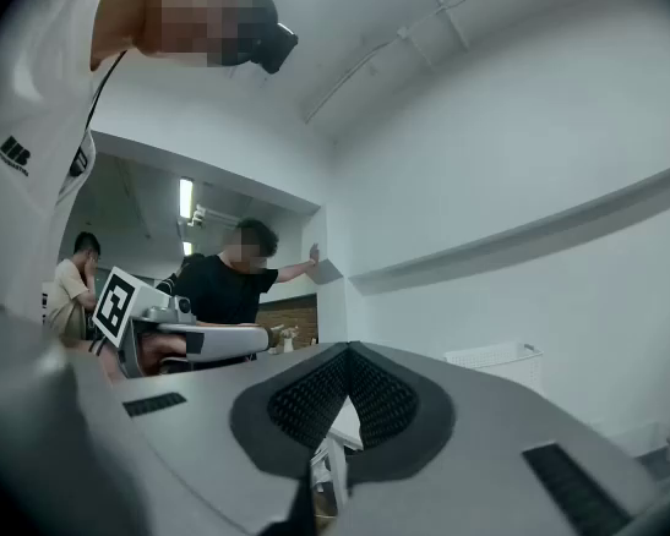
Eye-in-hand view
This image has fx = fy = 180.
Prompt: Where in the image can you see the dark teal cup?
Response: I don't see the dark teal cup anywhere in the frame.

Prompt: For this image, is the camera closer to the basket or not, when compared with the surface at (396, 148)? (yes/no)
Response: Yes.

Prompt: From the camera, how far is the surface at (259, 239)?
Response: Roughly 975 millimetres.

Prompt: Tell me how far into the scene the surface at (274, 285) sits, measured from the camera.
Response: Roughly 2840 millimetres.

